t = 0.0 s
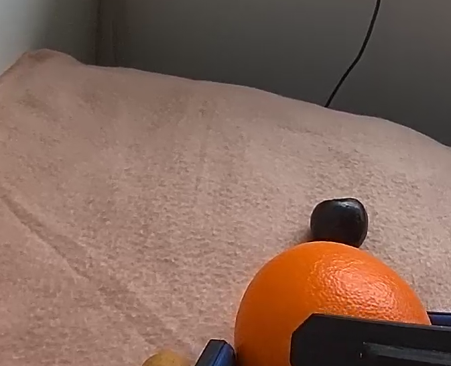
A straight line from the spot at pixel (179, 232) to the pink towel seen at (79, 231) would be 1.8 inches long.
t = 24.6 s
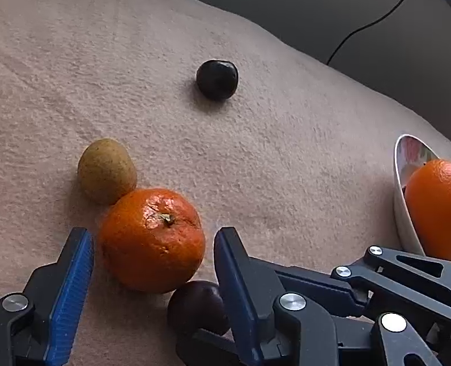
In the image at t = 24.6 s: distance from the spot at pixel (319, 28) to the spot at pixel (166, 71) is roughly 13.9 inches
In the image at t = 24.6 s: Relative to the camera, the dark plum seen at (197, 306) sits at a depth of 4.9 inches.
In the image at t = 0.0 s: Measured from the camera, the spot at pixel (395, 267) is 7.2 inches away.
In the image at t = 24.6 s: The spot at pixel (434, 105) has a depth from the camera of 25.9 inches.
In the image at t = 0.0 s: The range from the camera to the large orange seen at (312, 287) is 4.3 inches.
